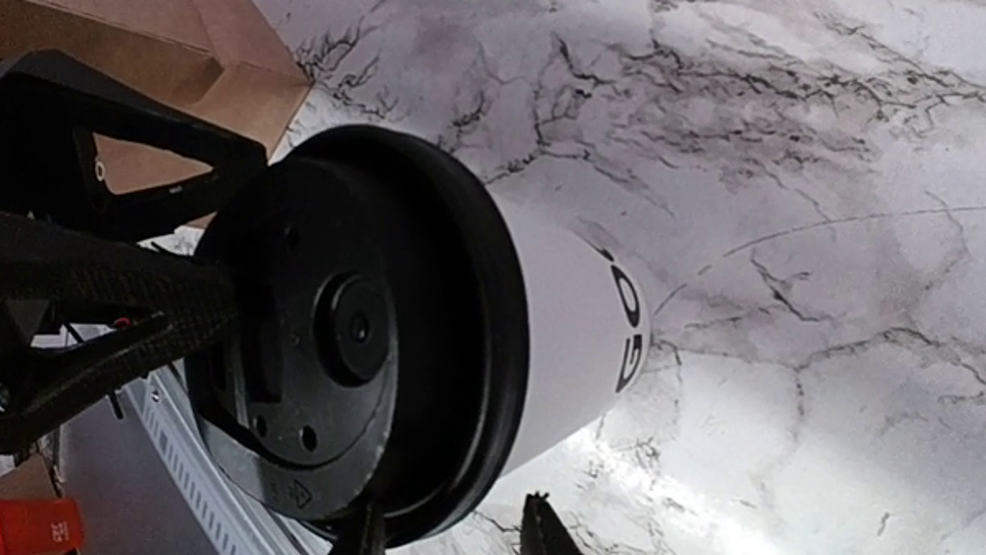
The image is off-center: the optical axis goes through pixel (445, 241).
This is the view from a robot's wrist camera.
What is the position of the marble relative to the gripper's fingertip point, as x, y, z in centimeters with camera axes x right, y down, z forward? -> 9.0, -11.0, 7.8
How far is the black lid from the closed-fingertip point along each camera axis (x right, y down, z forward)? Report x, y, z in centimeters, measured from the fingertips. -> -1.3, -3.0, -0.1
